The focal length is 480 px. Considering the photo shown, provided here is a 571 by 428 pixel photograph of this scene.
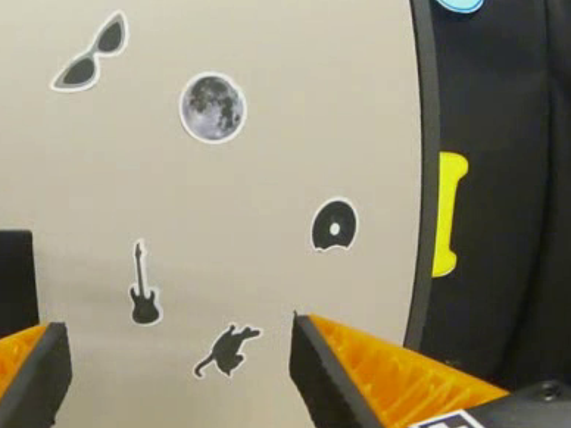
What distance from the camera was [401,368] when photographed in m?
0.128

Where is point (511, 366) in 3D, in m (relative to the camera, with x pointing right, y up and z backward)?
(0.598, -0.474, -1.097)

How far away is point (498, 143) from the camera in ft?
3.263

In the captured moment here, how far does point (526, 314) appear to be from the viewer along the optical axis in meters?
1.082

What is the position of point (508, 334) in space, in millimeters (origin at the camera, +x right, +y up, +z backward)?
(570, -367, -1095)

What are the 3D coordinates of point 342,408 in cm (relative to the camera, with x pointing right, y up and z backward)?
(1.7, -5.9, -11.7)

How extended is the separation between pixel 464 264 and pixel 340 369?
983 mm

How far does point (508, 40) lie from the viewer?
0.966 metres

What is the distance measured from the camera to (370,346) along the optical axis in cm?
14.2

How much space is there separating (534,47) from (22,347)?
3.914ft

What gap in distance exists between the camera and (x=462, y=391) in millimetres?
111

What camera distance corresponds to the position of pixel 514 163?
3.319 feet

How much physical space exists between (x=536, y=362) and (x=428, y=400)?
1.177 meters

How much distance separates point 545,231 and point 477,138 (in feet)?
1.076

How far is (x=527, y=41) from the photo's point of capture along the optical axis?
0.978 metres

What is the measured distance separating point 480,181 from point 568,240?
29.3 cm

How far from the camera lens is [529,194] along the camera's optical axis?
103.3cm

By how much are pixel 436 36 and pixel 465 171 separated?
1.082 feet
